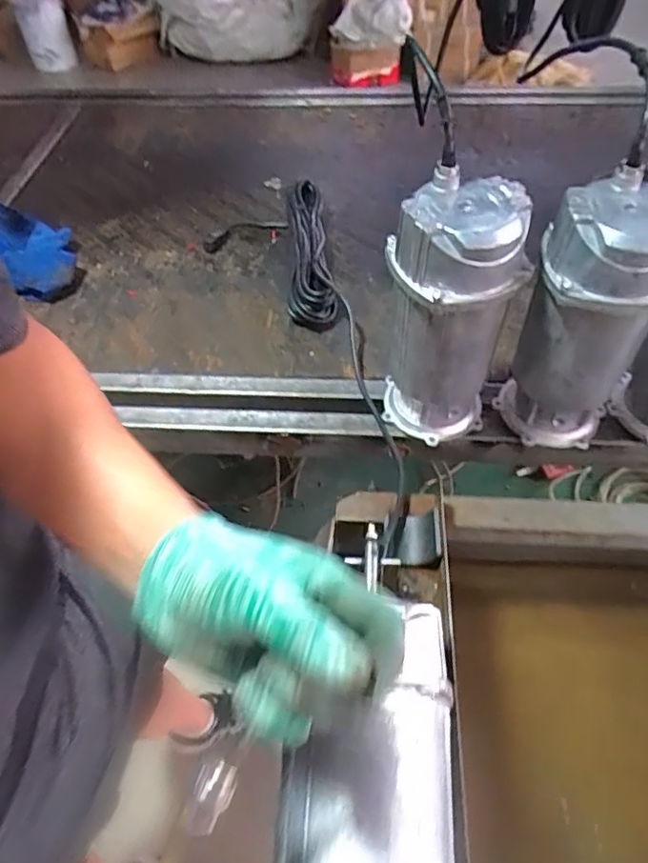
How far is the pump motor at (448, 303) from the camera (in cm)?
64.9
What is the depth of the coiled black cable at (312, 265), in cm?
97.0
